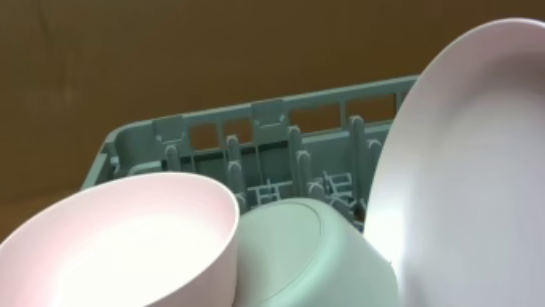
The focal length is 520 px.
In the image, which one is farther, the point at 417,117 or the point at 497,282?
the point at 417,117

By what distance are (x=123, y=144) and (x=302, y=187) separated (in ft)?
0.555

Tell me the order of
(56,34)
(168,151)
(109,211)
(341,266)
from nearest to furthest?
(341,266) → (109,211) → (168,151) → (56,34)

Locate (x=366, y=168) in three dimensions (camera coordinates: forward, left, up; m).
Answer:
(0.482, -0.083, -0.014)

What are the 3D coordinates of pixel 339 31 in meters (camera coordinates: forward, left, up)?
(0.583, -0.071, 0.133)

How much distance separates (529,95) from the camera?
22.1 cm

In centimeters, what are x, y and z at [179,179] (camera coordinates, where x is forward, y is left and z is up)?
(26.7, 4.9, -1.4)

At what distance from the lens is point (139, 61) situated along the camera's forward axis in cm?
56.4

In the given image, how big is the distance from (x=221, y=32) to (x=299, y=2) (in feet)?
0.291

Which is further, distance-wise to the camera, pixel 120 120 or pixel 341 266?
pixel 120 120

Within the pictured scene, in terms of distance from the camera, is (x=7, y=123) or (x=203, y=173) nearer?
(x=203, y=173)

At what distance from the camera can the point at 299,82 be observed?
0.598m

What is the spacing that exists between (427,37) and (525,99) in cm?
39.4

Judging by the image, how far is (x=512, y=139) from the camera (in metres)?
0.233

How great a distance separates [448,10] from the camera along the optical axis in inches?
23.23

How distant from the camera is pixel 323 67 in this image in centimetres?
59.6

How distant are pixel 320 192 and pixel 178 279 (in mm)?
234

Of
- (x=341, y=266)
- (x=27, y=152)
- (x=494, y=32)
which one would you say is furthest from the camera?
(x=27, y=152)

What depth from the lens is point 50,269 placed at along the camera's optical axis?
9.61 inches

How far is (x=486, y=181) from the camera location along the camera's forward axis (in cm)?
24.7

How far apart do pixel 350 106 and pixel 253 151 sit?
9.9cm

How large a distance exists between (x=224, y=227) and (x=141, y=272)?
5.1cm

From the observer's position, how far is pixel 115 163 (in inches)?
17.41
